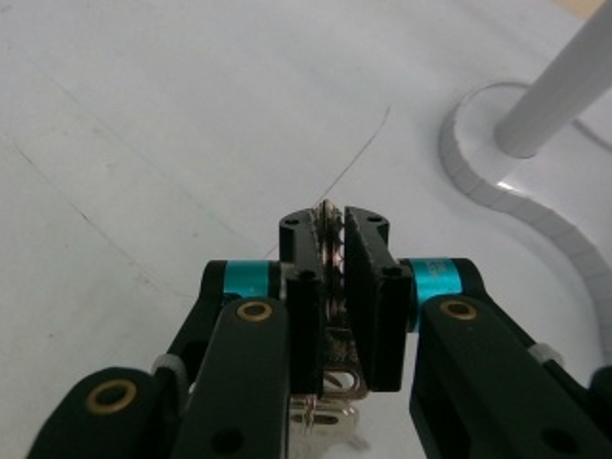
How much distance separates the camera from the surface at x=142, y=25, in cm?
20.9 centimeters
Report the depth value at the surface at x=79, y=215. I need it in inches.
7.0 inches
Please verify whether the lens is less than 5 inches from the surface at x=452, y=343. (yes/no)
Yes
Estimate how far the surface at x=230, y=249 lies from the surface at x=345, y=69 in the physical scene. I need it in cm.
10.6 centimeters
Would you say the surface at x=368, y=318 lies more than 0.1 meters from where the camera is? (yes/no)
No
